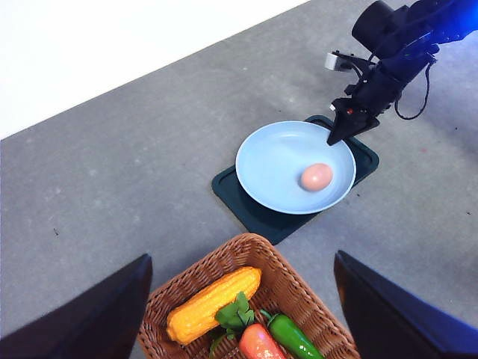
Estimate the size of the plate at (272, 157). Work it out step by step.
Physical size: about 20.4 cm
Edge pixels: (236, 157), (354, 177)
Size in the image = sqrt((354 - 236)^2 + (177 - 157)^2) = 120 px
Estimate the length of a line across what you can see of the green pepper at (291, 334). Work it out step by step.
Physical size: about 2.6 cm
Edge pixels: (282, 344), (298, 328)
Size in the image = sqrt((298 - 282)^2 + (344 - 328)^2) = 23 px
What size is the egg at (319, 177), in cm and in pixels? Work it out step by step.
Physical size: about 5.1 cm
Edge pixels: (301, 177), (331, 177)
Size in the image = 331 - 301 = 30 px
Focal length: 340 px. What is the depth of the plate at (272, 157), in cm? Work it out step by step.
Distance = focal length * physical size / size in the image = 340 * 20.4 / 120 = 57.8 cm
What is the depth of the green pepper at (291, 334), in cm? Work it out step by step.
Distance = focal length * physical size / size in the image = 340 * 2.6 / 23 = 38.4 cm
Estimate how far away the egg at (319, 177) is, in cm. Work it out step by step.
Distance = focal length * physical size / size in the image = 340 * 5.1 / 30 = 57.8 cm
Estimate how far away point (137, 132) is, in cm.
69.6
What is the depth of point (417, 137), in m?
0.644
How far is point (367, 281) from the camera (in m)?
0.100
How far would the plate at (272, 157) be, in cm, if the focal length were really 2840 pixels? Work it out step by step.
Distance = focal length * physical size / size in the image = 2840 * 20.4 / 120 = 482.8 cm
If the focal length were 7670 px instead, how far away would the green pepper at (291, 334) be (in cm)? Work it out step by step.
Distance = focal length * physical size / size in the image = 7670 * 2.6 / 23 = 867.0 cm
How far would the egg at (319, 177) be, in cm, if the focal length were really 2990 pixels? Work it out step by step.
Distance = focal length * physical size / size in the image = 2990 * 5.1 / 30 = 508.3 cm
